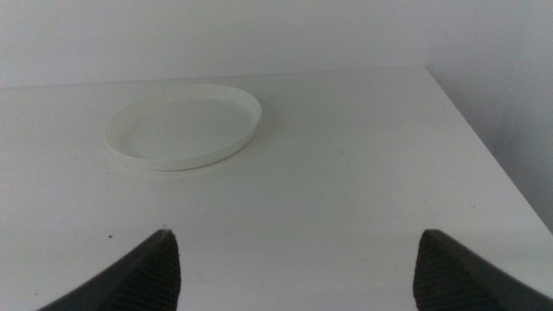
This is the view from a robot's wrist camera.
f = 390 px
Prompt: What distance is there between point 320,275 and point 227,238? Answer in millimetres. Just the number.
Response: 85

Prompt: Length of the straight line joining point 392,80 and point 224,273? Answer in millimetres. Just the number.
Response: 404

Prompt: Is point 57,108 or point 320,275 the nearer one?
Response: point 320,275

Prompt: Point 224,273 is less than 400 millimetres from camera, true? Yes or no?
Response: Yes

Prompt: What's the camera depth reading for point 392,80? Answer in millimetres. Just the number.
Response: 576

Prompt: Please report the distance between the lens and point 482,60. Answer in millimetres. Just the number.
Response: 606

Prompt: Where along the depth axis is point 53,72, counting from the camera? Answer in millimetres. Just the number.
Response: 622

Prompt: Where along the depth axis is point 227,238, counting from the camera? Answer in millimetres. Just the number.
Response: 331

